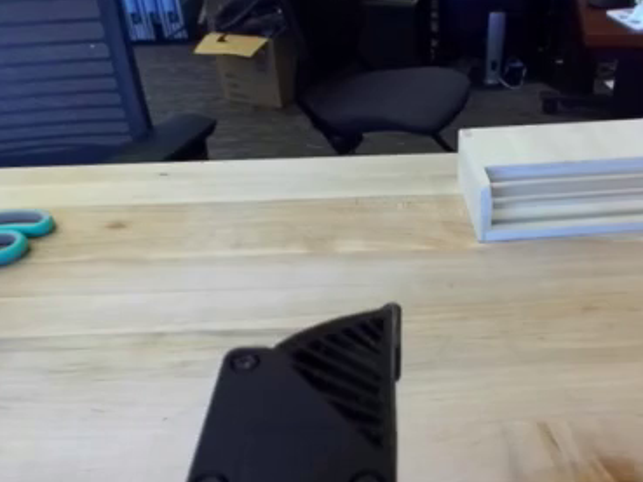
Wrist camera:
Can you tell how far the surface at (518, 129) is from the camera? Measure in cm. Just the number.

54.2

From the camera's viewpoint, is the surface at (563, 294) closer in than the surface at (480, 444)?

no

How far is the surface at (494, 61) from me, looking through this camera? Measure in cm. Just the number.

346.5

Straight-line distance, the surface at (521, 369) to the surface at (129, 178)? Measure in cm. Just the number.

43.0

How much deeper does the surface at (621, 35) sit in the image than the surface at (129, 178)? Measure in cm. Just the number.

71.2

